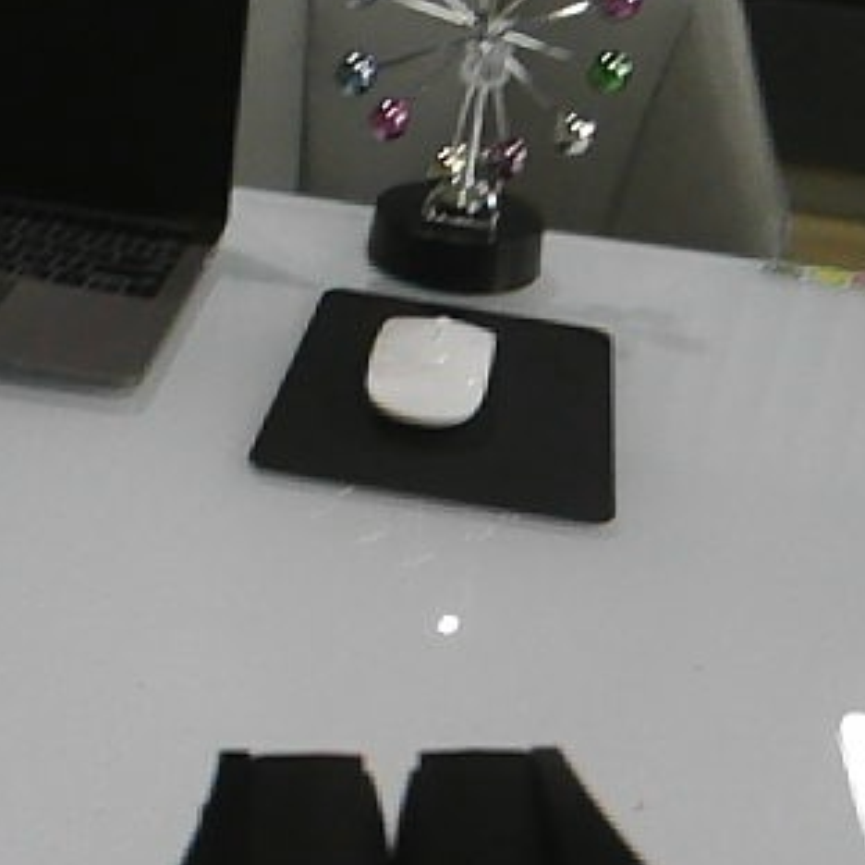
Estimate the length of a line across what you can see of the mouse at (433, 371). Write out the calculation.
True span: about 5.6 cm
Endpoints: (369, 358), (485, 382)
Apparent span = sqrt((485 - 369)^2 + (382 - 358)^2) = 118 px
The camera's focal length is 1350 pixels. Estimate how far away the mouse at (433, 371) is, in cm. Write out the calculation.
Depth = focal length * true span / apparent span = 1350 * 5.6 / 118 = 64.1 cm
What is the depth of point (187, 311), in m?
0.721
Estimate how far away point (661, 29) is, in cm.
91.2
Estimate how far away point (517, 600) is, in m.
0.526
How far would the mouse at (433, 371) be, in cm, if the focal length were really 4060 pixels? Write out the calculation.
Depth = focal length * true span / apparent span = 4060 * 5.6 / 118 = 192.7 cm
